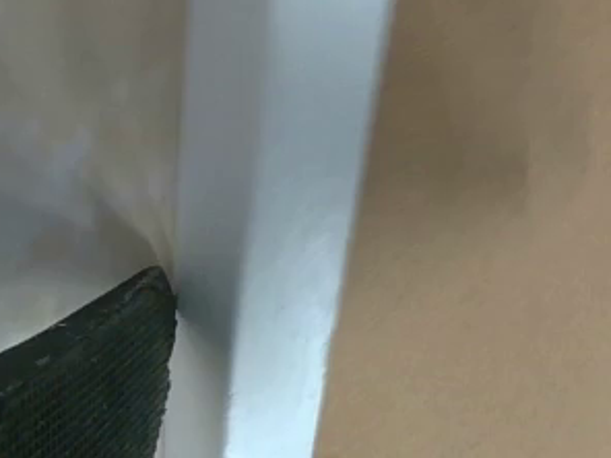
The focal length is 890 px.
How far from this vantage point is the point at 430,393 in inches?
7.88

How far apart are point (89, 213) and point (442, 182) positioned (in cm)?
6.3

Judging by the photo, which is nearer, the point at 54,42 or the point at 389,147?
the point at 54,42

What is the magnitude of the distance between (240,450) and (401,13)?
0.084 metres

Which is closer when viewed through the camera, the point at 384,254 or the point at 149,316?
the point at 149,316

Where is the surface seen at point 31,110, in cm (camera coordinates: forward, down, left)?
(13.0, -1.7, 3.8)

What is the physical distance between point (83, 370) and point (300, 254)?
48mm

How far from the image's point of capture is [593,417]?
0.797ft

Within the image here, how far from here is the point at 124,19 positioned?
0.127 m

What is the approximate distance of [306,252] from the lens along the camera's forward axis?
0.151 m

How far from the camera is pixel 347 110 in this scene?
0.140 meters

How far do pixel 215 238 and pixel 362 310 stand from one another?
0.041m

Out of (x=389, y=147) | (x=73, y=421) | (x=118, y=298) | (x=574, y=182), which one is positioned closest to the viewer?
(x=73, y=421)

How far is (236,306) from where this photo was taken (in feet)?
0.491

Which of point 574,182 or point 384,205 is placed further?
point 574,182

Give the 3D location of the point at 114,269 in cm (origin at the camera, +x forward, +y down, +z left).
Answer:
(15.2, 0.6, 3.1)

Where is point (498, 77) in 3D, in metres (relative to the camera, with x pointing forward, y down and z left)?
(0.158, -0.027, -0.035)

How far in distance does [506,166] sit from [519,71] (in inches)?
0.82

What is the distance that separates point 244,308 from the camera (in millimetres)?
150

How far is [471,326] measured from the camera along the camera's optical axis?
0.638ft

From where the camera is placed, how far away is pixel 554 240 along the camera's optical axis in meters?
0.192

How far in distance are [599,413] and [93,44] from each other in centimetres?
17.8

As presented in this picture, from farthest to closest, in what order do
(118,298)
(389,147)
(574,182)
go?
(574,182), (389,147), (118,298)
